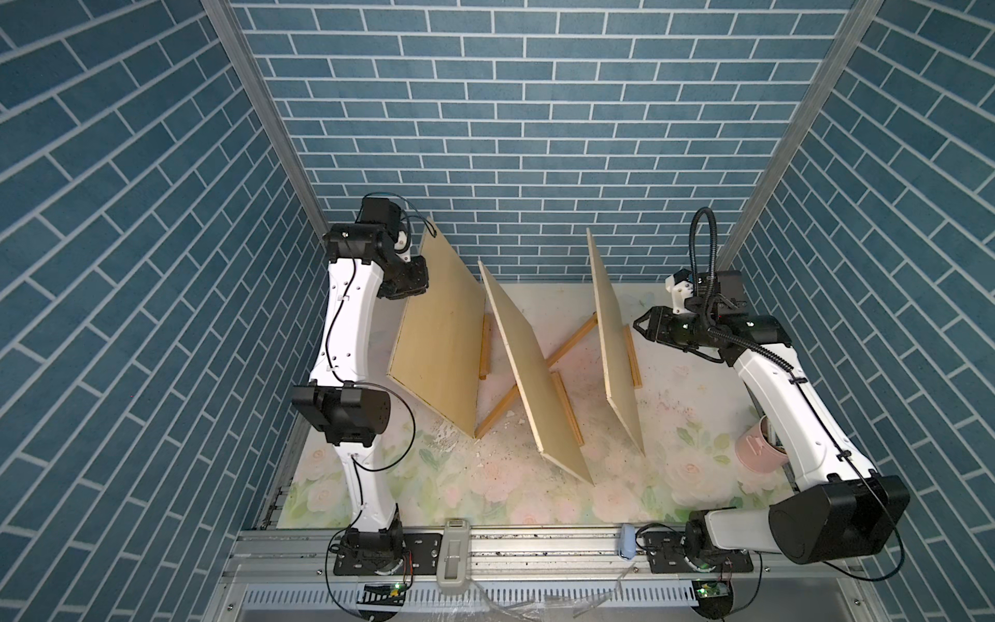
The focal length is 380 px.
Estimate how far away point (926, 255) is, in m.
0.616
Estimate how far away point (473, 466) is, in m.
0.866
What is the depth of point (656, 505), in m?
0.816
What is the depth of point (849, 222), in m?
0.769
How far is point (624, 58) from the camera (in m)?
0.782
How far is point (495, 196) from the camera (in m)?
1.029
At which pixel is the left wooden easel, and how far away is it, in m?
(485, 364), 0.967 m
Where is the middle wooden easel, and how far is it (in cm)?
(487, 366), 96.3 cm
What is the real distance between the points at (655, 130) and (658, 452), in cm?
75.5
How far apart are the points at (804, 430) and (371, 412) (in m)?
0.540
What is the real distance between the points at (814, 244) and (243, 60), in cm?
126.7
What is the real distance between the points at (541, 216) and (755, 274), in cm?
61.6
